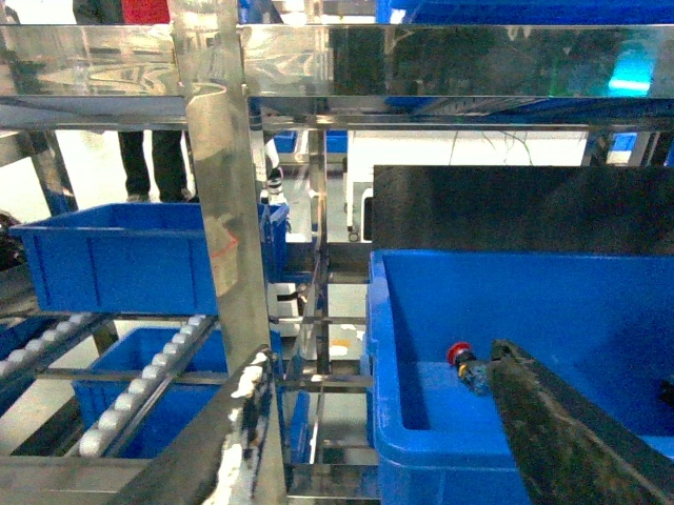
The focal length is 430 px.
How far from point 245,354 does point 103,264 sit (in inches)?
22.60

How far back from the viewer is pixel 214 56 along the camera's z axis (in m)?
0.227

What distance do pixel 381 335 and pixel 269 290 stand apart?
0.356 ft

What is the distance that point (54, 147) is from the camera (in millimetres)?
993

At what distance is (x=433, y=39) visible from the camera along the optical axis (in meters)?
0.223

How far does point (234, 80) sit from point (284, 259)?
0.814 m

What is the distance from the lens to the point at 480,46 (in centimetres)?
22.5

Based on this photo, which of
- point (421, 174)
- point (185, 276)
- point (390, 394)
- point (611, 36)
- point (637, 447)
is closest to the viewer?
point (637, 447)

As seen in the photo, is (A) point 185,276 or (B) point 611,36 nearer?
(B) point 611,36

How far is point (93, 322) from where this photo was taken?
79.5 centimetres

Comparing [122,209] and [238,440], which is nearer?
[238,440]

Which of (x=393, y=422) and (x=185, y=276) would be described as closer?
(x=393, y=422)

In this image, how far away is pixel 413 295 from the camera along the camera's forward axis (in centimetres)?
57.5

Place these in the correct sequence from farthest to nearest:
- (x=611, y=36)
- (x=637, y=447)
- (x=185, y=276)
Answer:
(x=185, y=276)
(x=611, y=36)
(x=637, y=447)

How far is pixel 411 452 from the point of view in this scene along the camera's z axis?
243mm

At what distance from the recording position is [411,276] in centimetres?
56.6

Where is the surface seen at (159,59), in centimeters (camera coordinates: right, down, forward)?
(-10.4, -11.1, 23.1)

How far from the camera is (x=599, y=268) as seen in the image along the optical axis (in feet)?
1.829

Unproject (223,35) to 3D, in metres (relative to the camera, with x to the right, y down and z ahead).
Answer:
(-0.066, -0.120, 0.222)

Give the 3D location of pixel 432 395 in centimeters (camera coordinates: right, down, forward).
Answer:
(10.5, 16.9, 54.2)

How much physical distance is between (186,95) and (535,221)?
46.6 centimetres

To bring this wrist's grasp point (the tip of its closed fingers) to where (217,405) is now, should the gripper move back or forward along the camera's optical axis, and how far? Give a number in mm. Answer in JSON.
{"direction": "back", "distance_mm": 24}

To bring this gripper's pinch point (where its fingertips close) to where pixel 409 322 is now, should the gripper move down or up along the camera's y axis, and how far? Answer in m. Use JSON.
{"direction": "down", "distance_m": 0.061}

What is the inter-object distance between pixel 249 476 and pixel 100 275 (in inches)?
32.12

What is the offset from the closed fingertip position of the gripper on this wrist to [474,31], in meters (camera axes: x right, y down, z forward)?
(0.056, -0.143, 0.121)

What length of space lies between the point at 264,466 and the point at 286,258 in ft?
2.337

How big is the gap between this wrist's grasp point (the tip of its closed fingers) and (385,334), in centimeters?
27.1
